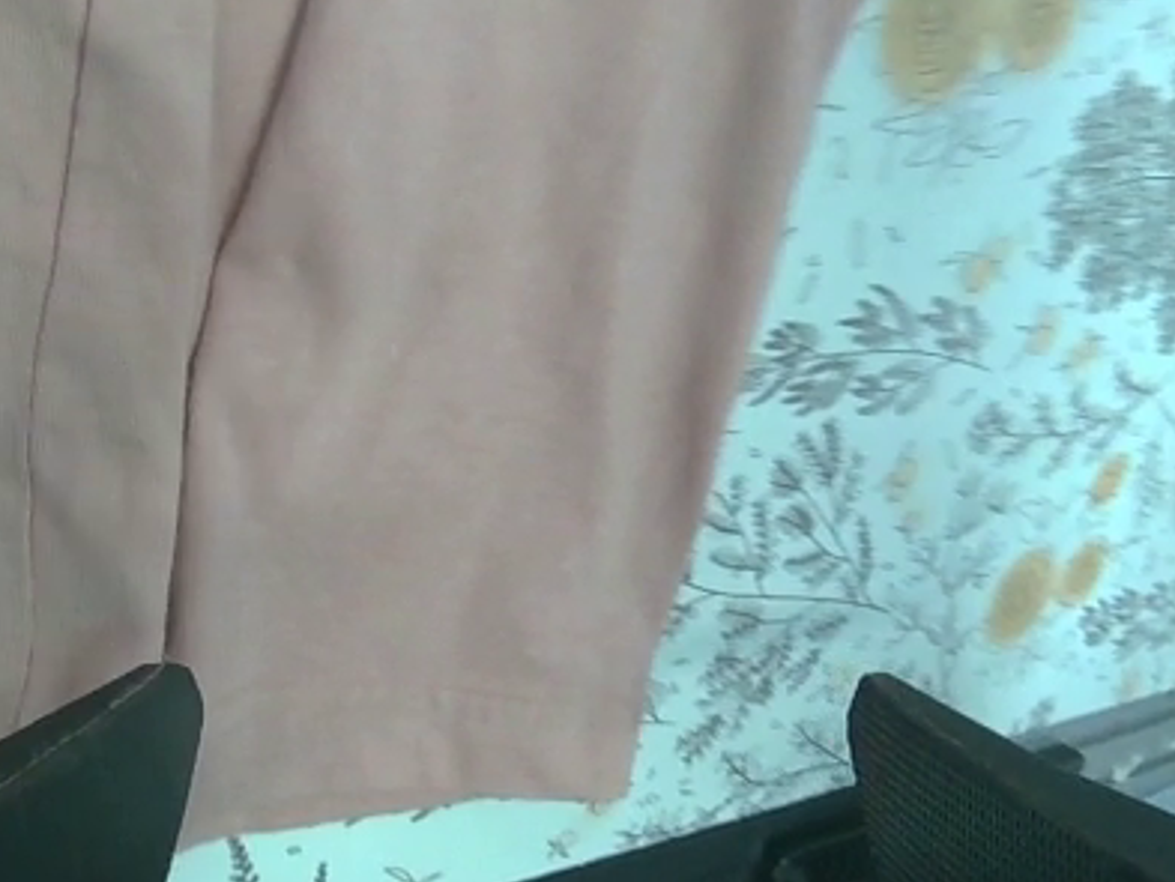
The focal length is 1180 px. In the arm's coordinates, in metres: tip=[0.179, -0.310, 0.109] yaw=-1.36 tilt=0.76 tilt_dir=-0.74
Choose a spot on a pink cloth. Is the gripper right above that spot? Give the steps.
Pink cloth: pixel (210, 249)
Where the gripper would land: (204, 472)
Gap right in the image ≈ 0.005 m
Gap up in the image ≈ 0.040 m
Image right, in the arm's axes = (cos(yaw), sin(yaw)) = (cos(-1.36), sin(-1.36)) = (0.209, -0.978)
Image up, in the arm's axes = (-sin(yaw), cos(yaw)) = (0.978, 0.209)
Move = gap right × image right + gap up × image up = 0.005 × (0.209, -0.978) + 0.040 × (0.978, 0.209) = (0.040, 0.003) m
Target = tip + move = (0.179, -0.310) + (0.040, 0.003) = (0.219, -0.307) m
Distance to move = √(0.040² + 0.003²) = 0.040 m
Lined up (within 0.02 m)? 0.040 ≥ 0.02, so no
